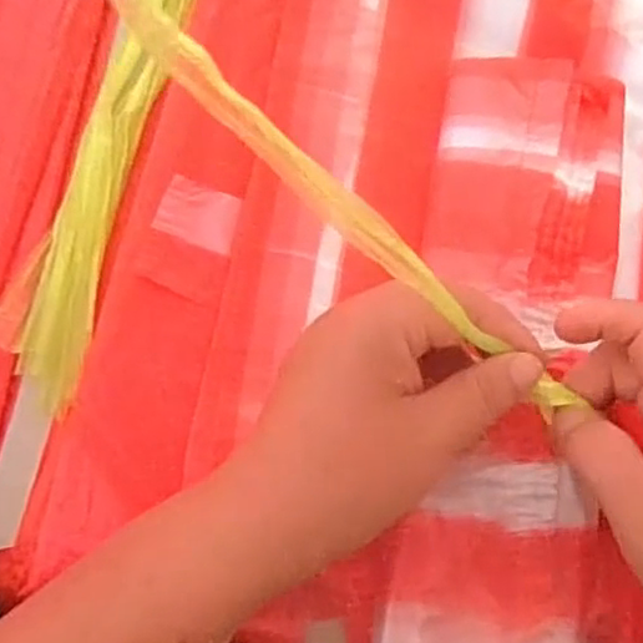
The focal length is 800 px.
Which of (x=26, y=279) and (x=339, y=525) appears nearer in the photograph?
(x=339, y=525)

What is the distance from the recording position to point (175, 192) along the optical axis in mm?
378

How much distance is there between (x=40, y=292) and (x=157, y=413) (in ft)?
0.270

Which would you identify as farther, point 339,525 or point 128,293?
point 128,293

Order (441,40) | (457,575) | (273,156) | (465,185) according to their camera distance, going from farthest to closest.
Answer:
(441,40) → (465,185) → (457,575) → (273,156)

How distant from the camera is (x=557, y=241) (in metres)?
0.353

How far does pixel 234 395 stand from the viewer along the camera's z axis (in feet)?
1.200

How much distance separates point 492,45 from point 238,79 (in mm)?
130

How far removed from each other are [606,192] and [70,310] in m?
0.259

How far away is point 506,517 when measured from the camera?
1.089 ft

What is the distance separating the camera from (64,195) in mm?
398

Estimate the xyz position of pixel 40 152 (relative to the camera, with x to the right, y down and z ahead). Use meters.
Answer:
(-0.134, -0.081, 0.402)

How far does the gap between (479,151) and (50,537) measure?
257mm

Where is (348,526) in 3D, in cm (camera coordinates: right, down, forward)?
(1.0, 6.8, 26.8)

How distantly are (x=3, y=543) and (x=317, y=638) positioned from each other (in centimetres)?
14.6

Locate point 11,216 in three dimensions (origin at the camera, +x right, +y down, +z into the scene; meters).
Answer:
(-0.143, -0.049, 0.392)

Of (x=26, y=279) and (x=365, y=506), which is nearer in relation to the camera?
(x=365, y=506)

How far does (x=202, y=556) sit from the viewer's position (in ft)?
0.853

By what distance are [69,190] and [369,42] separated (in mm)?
164

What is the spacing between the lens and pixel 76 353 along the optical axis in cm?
38.3

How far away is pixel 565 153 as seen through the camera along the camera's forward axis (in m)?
0.357

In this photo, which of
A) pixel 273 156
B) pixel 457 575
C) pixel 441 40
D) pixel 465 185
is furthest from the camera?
pixel 441 40

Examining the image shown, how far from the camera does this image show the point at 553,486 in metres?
0.336
